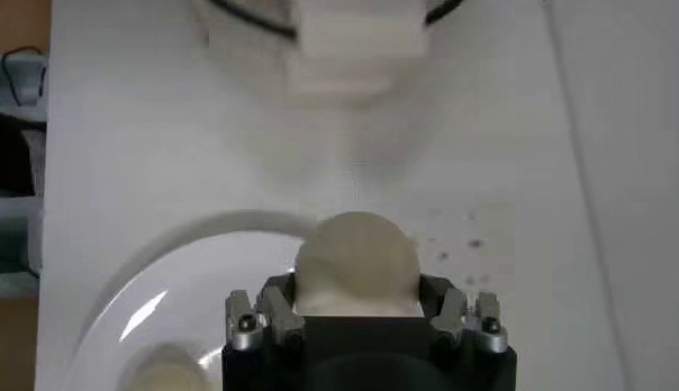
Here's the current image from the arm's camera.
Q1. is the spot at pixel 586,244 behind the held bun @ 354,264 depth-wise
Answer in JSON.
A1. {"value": true}

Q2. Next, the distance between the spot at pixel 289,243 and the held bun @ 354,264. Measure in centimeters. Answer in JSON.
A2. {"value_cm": 15.7}

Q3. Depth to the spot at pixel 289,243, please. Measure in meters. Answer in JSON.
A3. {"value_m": 0.370}

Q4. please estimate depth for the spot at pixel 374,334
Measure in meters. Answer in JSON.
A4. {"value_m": 0.153}

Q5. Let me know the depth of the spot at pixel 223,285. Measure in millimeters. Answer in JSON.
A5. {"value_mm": 368}

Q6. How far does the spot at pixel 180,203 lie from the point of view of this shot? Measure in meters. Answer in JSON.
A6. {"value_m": 0.386}

